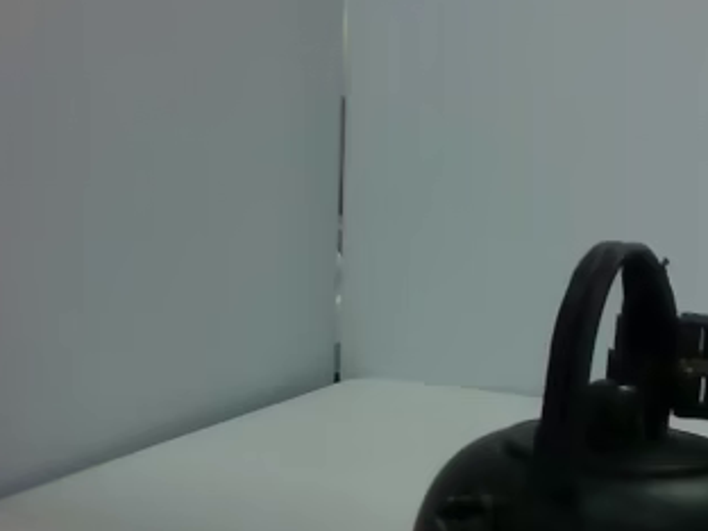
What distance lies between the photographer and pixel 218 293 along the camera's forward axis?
885 mm

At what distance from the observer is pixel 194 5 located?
834mm

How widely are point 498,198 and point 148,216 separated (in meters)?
0.279

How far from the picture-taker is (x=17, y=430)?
71.8 cm

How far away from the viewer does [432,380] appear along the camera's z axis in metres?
1.021

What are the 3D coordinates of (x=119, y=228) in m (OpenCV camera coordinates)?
(-0.134, -0.022, 0.784)

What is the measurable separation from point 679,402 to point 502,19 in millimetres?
516

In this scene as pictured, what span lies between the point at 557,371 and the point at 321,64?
57.4cm

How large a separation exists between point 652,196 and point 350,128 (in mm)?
225

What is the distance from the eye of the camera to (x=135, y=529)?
661 millimetres

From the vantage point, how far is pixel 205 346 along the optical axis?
0.875m

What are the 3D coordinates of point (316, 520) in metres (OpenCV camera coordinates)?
(-0.018, 0.127, 0.680)

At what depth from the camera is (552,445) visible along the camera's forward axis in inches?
17.33

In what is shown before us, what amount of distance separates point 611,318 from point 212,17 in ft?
1.087

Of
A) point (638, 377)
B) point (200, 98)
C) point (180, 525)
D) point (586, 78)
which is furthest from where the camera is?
point (586, 78)

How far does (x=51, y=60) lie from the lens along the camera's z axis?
72.0 centimetres

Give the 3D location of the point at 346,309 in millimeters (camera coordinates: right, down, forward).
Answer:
(-6, 33, 1042)

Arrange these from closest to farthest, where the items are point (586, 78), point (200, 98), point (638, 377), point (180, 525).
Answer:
point (638, 377)
point (180, 525)
point (200, 98)
point (586, 78)

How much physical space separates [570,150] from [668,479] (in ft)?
1.735

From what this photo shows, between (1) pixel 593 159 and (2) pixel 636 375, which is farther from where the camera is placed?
(1) pixel 593 159

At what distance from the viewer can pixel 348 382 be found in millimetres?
1023

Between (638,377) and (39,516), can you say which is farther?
(39,516)
